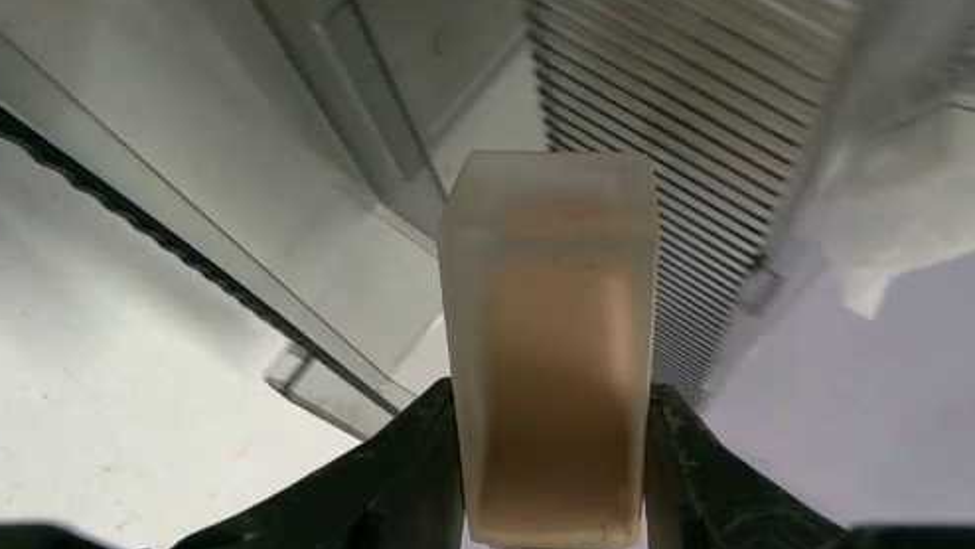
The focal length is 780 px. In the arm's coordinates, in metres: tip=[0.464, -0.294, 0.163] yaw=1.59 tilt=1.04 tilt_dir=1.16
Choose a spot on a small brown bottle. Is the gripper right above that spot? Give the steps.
Small brown bottle: pixel (551, 354)
Where the gripper would land: (51, 70)
Gap right in the picture ≈ 0.002 m
Gap up in the picture ≈ 0.029 m, ignoring height (the point only appears below the landing spot because of the viewpoint)
Picture right, in the arm's axes = (cos(yaw), sin(yaw)) = (cos(1.59), sin(1.59)) = (-0.019, 1.000)
Picture up, in the arm's axes = (-sin(yaw), cos(yaw)) = (-1.000, -0.019)
Move = gap right × picture right + gap up × picture up = 0.002 × (-0.019, 1.000) + 0.029 × (-1.000, -0.019) = (-0.029, 0.001) m
Goal = tip + move = (0.464, -0.294) + (-0.029, 0.001) = (0.435, -0.293) m
Distance to move = √((-0.029)² + 0.001²) = 0.029 m
Lined up (within 0.02 m)? 0.029 ≥ 0.02, so no
